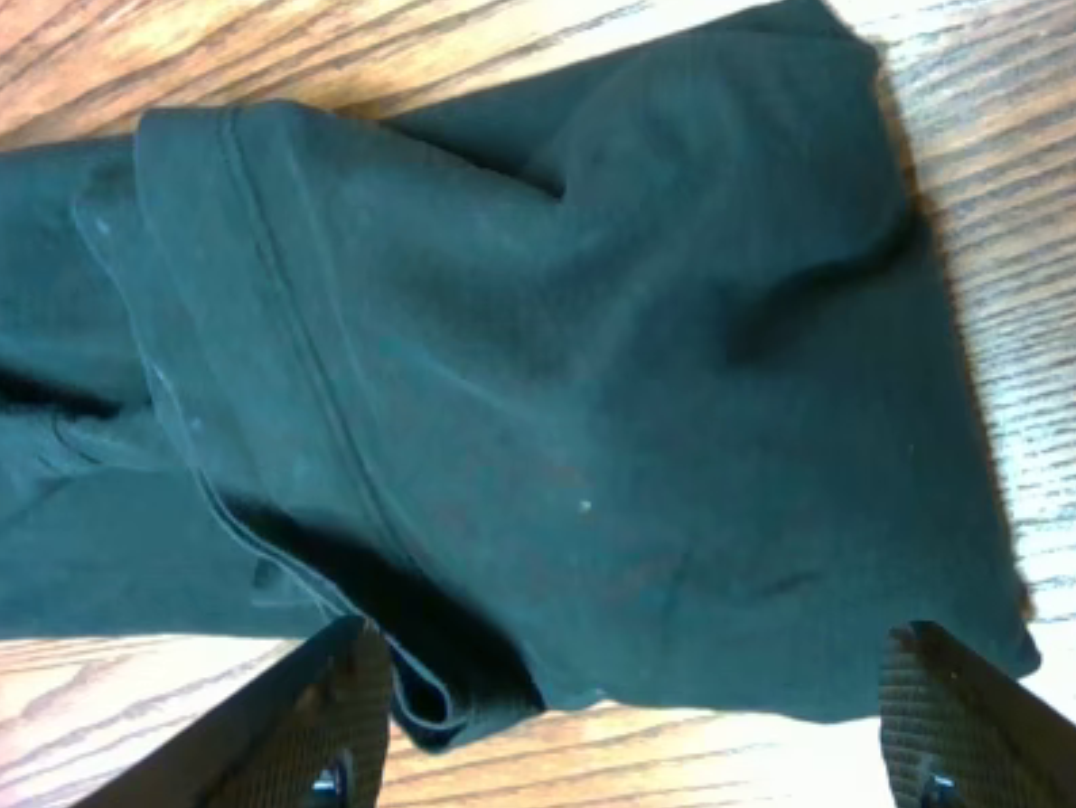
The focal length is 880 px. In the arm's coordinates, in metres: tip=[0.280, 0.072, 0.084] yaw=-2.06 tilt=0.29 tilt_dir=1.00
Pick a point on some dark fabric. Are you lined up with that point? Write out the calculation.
Dark fabric: pixel (486, 372)
Spot straight below the gripper: (752, 373)
Error right in the picture: about -0.050 m
Error up in the picture: about -0.003 m
Picture right, in the arm's axes = (cos(yaw), sin(yaw)) = (cos(-2.06), sin(-2.06)) = (-0.470, -0.883)
Picture up, in the arm's axes = (-sin(yaw), cos(yaw)) = (0.883, -0.470)
Move = error right * picture right + error up * picture up = -0.050 * (-0.470, -0.883) + (-0.003) * (0.883, -0.470) = (0.021, 0.046) m
Goal = tip + move = (0.280, 0.072) + (0.021, 0.046) = (0.301, 0.118) m
Length of the move = sqrt(0.021^2 + 0.046^2) = 0.051 m
Lined up (within 0.02 m)? 0.051 >= 0.02, so no
